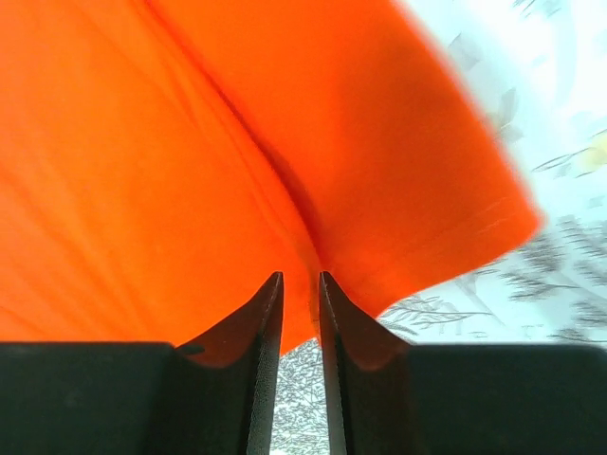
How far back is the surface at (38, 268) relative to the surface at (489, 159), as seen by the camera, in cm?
8.0 centimeters
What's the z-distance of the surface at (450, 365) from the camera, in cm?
3.3 centimeters
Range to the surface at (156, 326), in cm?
22.1 centimeters
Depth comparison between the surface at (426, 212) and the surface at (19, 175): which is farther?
The surface at (19, 175)
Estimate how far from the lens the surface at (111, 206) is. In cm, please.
19.2 centimeters
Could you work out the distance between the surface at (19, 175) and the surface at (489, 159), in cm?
22.8 centimeters
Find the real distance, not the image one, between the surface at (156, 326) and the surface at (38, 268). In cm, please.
7.9 centimeters
